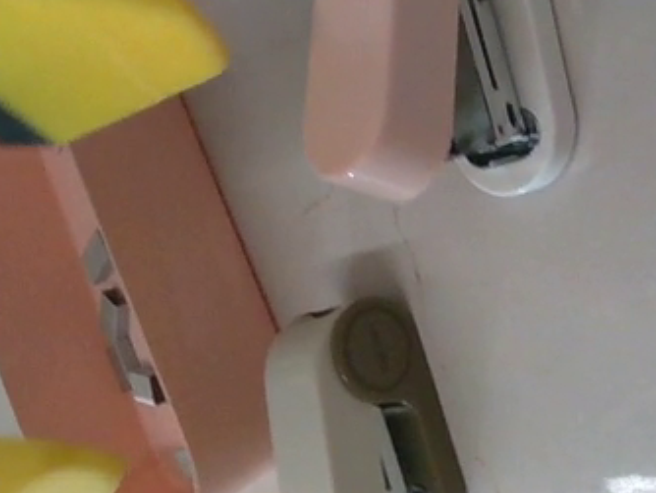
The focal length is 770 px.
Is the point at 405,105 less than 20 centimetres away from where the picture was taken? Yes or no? yes
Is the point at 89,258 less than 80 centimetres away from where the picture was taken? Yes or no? yes
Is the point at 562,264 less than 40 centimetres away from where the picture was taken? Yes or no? yes
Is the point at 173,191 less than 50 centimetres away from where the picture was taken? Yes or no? yes
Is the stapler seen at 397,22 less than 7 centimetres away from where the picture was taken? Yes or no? no
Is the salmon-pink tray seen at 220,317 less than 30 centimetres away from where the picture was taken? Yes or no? yes
